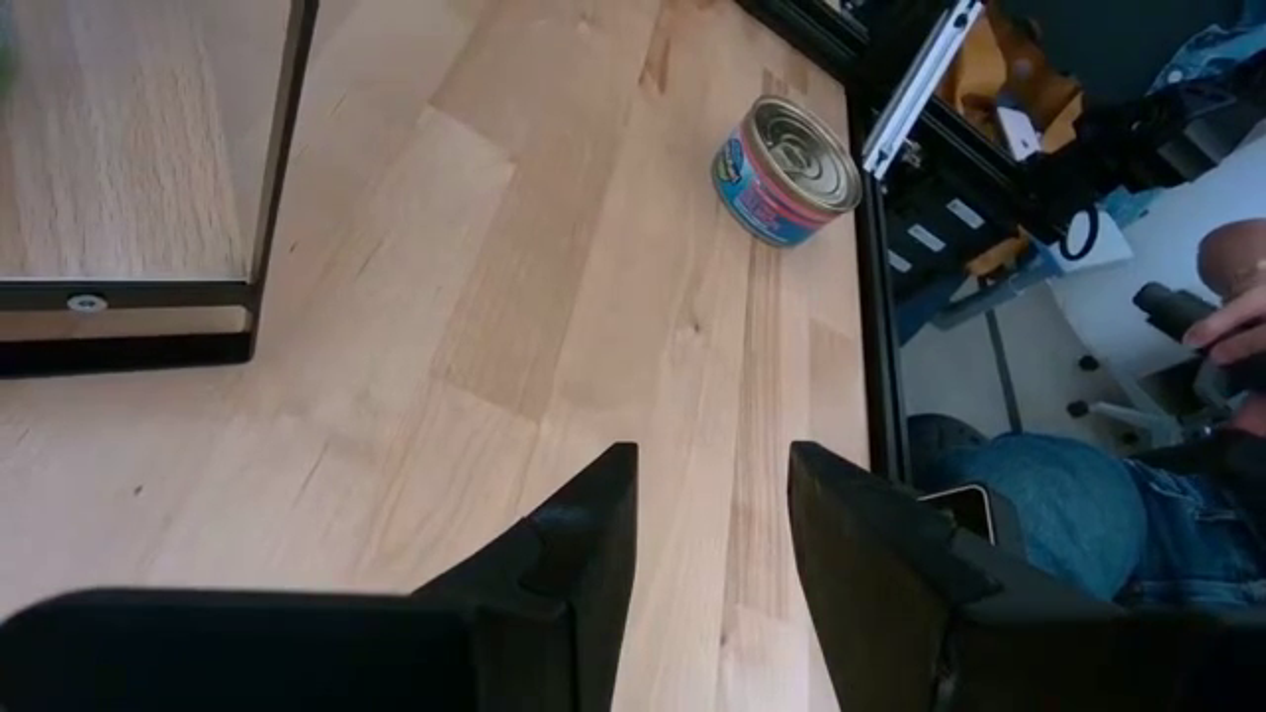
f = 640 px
> What's the minimum gripper opening that fits around the tin? Tell me briefly.
Approximately 7.5 cm.
> How far is the tin from where the picture was taken? Tell me briefly.
35.6 cm, roughly.
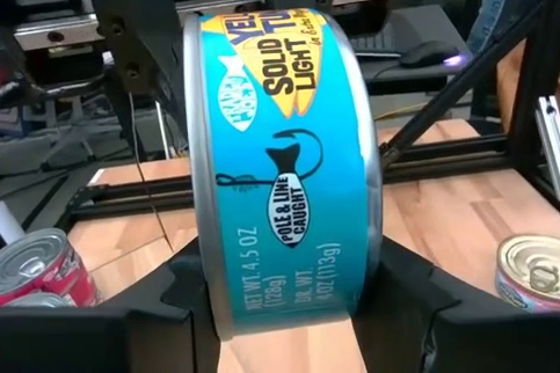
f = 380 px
> What's the minimum gripper opening that fits around the blue-sided tin? Tell me briefly.
Approximately 3.6 cm.
> How far is the blue-sided tin from where the picture was taken? Tell me briefly.
7.0 cm, roughly.
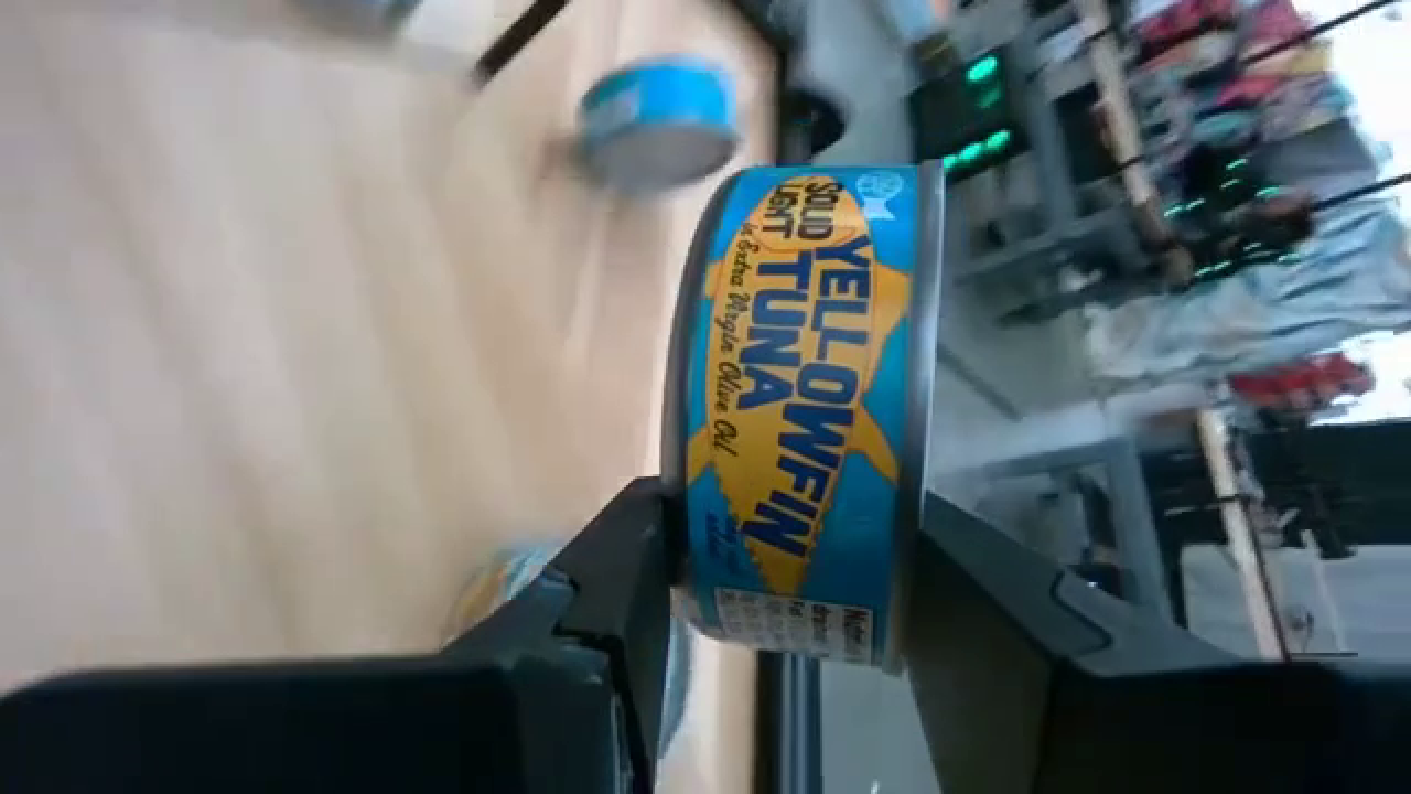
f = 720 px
> What's the minimum gripper opening that fits around the blue tin at (658,135)? Tell me briefly.
Approximately 8.3 cm.
> How far is the yellowfin tuna tin at (801,376) from where the picture was taken? Tell me briefly.
9.5 cm, roughly.
